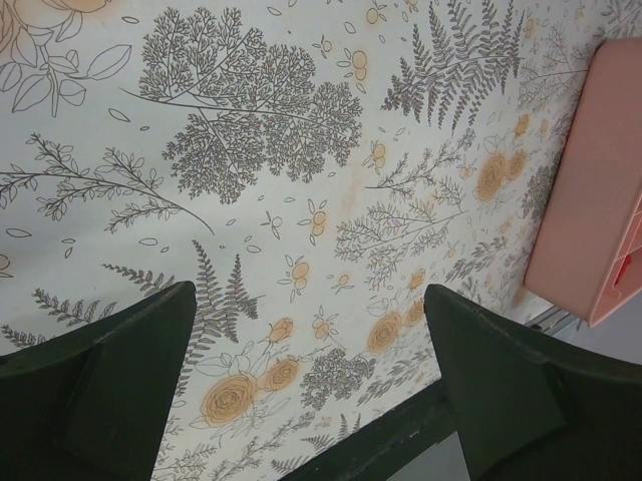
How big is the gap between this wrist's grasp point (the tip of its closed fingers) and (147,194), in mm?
92

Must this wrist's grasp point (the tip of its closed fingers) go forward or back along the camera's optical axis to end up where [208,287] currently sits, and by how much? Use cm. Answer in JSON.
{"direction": "forward", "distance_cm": 7.1}

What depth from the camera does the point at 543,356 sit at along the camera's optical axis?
0.261 ft

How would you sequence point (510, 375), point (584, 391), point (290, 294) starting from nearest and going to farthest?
1. point (584, 391)
2. point (510, 375)
3. point (290, 294)

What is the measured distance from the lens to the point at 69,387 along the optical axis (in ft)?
0.24

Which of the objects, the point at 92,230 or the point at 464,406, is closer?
the point at 464,406

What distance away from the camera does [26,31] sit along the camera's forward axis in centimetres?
13.7

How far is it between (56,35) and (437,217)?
0.915 ft

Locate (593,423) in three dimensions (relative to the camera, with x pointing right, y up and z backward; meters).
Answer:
(0.044, -0.028, -0.061)

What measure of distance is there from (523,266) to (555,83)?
0.691ft

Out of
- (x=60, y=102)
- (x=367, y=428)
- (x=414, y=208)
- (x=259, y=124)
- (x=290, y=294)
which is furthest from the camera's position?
(x=367, y=428)

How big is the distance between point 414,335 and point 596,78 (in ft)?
1.02

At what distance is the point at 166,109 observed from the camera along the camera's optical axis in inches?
6.84

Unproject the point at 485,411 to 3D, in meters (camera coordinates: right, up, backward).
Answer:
(0.044, -0.042, -0.099)

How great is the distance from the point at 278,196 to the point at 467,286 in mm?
266

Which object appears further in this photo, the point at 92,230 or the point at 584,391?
the point at 92,230

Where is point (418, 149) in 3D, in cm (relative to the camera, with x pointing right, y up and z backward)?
(7.7, 6.8, -28.5)

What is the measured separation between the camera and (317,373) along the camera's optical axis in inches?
12.15

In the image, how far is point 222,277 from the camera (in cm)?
22.3

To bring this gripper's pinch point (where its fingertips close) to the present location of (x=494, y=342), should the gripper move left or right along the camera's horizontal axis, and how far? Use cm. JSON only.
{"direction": "right", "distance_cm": 4.4}

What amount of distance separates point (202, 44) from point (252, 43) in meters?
0.03

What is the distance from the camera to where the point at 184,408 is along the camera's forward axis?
0.792 ft

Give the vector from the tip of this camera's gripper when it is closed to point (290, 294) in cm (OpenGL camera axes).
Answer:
(-1.4, -1.5, -11.0)

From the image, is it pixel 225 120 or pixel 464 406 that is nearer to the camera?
pixel 464 406

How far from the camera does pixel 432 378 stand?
44.0 centimetres

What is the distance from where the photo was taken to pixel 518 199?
1.331ft

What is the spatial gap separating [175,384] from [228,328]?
0.11 metres
